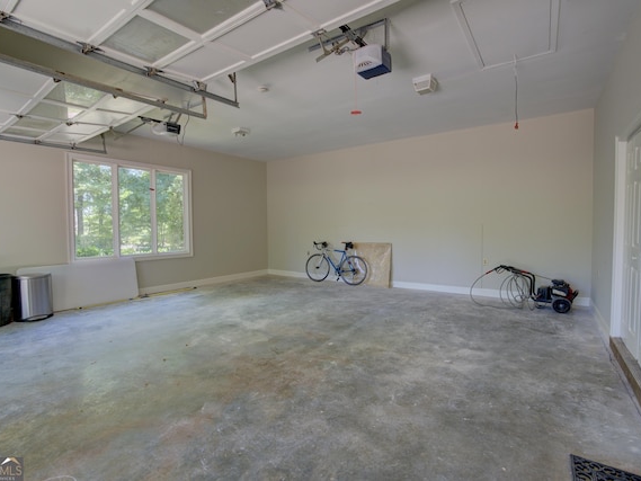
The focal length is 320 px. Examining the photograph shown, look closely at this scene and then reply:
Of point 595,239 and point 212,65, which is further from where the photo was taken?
point 595,239

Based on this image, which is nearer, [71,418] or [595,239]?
[71,418]

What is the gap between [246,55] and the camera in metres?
2.45

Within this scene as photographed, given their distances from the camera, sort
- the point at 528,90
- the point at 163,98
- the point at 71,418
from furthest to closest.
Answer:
the point at 528,90 > the point at 163,98 > the point at 71,418

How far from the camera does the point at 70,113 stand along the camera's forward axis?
137 inches

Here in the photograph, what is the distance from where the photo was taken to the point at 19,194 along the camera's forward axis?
4.51 meters

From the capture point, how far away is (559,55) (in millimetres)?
3212

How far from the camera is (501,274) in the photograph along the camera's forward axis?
5.53 metres

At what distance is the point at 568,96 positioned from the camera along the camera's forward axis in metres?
4.28

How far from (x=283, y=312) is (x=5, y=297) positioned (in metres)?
3.62

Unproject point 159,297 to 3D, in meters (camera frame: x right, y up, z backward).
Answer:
(-2.86, -1.02, -5.66)

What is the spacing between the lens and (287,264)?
26.8 feet

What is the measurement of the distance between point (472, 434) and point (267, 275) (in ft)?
22.0

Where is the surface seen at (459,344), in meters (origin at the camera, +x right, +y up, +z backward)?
(1.46, -1.09, -3.46)

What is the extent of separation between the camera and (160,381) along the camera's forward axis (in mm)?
2639

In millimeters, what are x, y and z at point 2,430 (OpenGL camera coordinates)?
(-1989, -1191, -1970)

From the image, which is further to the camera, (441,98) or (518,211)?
(518,211)

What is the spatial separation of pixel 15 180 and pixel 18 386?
11.1ft

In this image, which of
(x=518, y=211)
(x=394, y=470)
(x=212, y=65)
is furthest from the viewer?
(x=518, y=211)

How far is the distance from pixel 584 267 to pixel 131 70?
20.5ft

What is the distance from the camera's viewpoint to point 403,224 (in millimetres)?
6485

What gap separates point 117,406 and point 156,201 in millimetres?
4602

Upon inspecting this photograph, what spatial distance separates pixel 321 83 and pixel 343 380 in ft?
10.3
